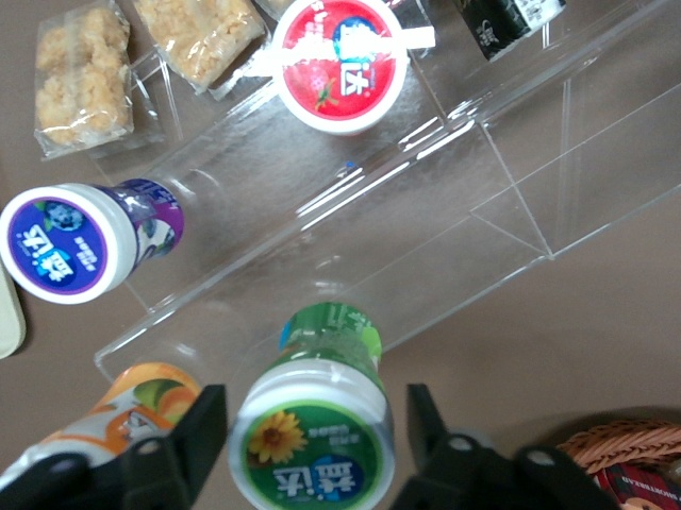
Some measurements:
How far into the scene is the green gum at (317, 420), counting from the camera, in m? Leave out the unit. 0.126
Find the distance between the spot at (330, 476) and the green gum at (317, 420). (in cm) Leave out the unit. 2.1
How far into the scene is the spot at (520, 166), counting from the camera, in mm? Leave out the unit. 328
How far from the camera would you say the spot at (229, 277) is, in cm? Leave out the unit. 21.0
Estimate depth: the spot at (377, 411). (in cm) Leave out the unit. 12.9
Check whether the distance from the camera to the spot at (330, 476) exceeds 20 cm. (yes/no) no
